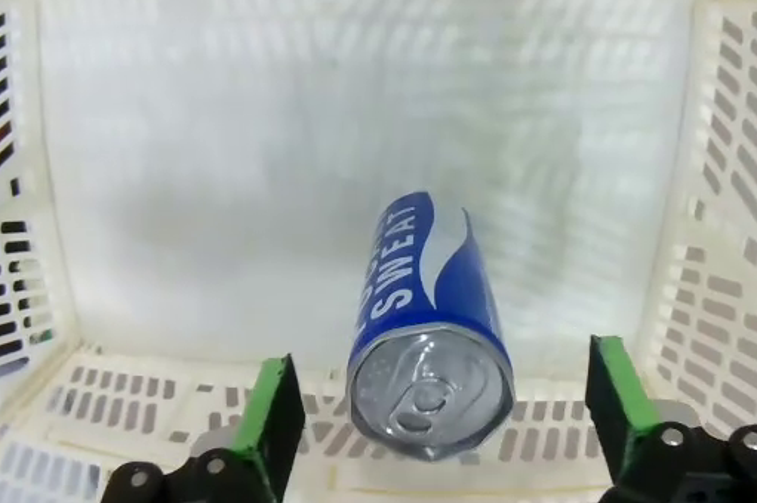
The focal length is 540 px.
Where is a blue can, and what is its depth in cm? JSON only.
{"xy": [431, 391], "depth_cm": 15.2}
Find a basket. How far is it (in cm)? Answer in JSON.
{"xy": [208, 58], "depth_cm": 24.7}
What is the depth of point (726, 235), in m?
0.21
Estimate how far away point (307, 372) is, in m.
0.31
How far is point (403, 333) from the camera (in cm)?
14.7
